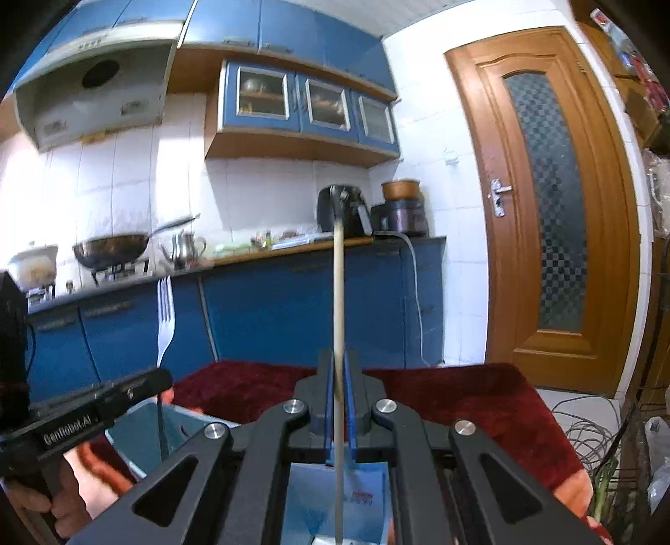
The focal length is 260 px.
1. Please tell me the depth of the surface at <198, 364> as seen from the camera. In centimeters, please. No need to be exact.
64 centimeters.
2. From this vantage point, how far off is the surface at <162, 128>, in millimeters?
847 millimeters.
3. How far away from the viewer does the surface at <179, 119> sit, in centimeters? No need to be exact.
89 centimeters.
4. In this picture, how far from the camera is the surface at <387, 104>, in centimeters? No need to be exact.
132 centimeters.
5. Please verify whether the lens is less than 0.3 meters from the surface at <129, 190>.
No.
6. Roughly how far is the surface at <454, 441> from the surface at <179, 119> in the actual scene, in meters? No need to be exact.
1.47 meters.
